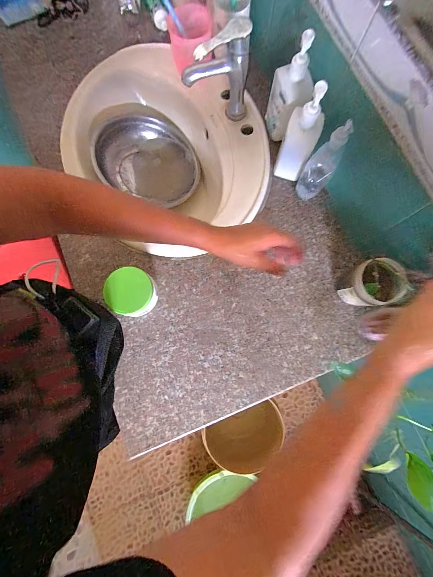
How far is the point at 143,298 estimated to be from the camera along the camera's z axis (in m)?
0.473

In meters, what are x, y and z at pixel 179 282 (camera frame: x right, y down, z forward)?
(-0.081, -0.013, 0.542)

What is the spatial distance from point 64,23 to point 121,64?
248 mm

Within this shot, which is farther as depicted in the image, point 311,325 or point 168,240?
point 311,325

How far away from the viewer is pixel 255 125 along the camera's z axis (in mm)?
583

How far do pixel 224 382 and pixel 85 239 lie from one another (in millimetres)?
425

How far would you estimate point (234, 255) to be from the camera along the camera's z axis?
359 millimetres

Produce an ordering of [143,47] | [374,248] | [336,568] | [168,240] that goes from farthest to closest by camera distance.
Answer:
[336,568], [143,47], [374,248], [168,240]

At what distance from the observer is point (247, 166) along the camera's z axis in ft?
1.932

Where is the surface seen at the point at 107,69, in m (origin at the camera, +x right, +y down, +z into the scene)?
(-0.266, -0.536, 0.614)

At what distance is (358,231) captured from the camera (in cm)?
52.8

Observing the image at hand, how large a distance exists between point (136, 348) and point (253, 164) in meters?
0.485

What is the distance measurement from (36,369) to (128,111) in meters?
0.664

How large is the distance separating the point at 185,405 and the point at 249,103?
689mm

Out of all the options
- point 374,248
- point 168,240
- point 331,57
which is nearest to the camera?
point 168,240

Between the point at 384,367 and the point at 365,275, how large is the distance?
9.61 inches

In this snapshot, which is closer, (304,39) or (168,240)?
(168,240)

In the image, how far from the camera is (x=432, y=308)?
0.235 metres

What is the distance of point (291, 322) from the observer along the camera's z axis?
51.9 cm

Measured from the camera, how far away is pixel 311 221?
0.556 m

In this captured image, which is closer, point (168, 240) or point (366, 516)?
point (168, 240)

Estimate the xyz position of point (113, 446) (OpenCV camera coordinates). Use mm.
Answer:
(-481, 739, 1175)

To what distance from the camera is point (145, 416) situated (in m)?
0.494
